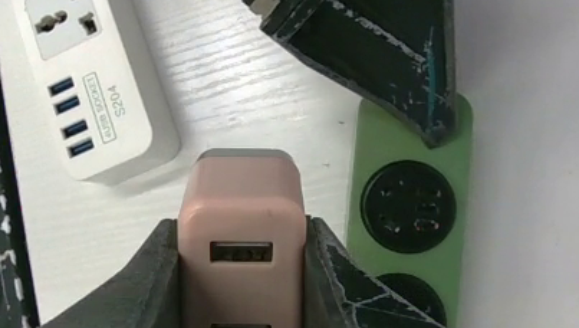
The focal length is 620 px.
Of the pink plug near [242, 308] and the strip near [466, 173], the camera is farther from the strip.
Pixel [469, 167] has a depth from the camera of 0.25 m.
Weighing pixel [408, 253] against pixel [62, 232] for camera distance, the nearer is pixel [408, 253].
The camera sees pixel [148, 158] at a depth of 0.28 m.
